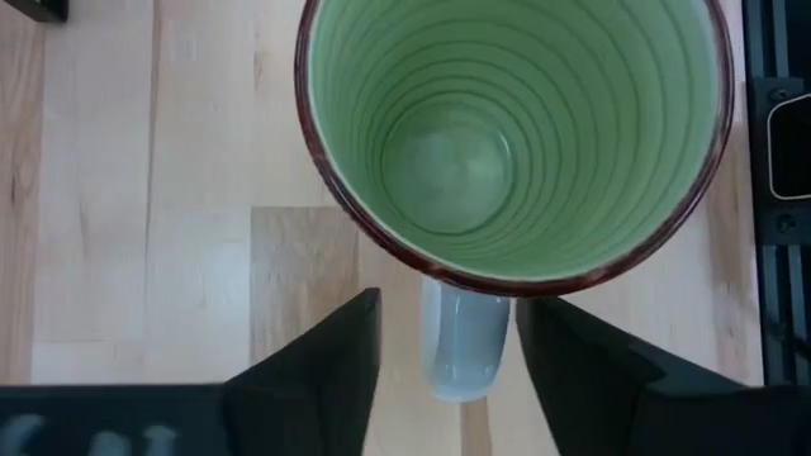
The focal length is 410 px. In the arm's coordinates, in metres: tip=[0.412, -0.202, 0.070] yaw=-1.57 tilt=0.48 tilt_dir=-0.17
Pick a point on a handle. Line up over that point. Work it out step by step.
Handle: pixel (465, 316)
Spot straight below the gripper: (447, 303)
Error right in the picture ≈ 0.003 m
Error up in the picture ≈ -0.002 m
Picture right, in the arm's axes = (cos(yaw), sin(yaw)) = (cos(-1.57), sin(-1.57)) = (0.001, -1.000)
Picture up, in the arm's axes = (-sin(yaw), cos(yaw)) = (1.000, 0.001)
Move = error right × picture right + error up × picture up = 0.003 × (0.001, -1.000) + (-0.002) × (1.000, 0.001) = (-0.002, -0.003) m
Goal = tip + move = (0.412, -0.202) + (-0.002, -0.003) = (0.410, -0.205) m
Distance to move = √((-0.002)² + (-0.003)²) = 0.004 m
Lined up already (within 0.02 m)? 0.004 < 0.02, so yes
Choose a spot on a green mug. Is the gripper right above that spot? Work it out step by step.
Green mug: pixel (499, 189)
Spot straight below the gripper: (447, 303)
Error right in the picture ≈ 0.030 m
Error up in the picture ≈ 0.044 m
Picture right, in the arm's axes = (cos(yaw), sin(yaw)) = (cos(-1.57), sin(-1.57)) = (0.001, -1.000)
Picture up, in the arm's axes = (-sin(yaw), cos(yaw)) = (1.000, 0.001)
Move = error right × picture right + error up × picture up = 0.030 × (0.001, -1.000) + 0.044 × (1.000, 0.001) = (0.044, -0.030) m
Goal = tip + move = (0.412, -0.202) + (0.044, -0.030) = (0.456, -0.232) m
Distance to move = √(0.044² + (-0.030)²) = 0.053 m
Lined up (within 0.02 m)? 0.053 ≥ 0.02, so no
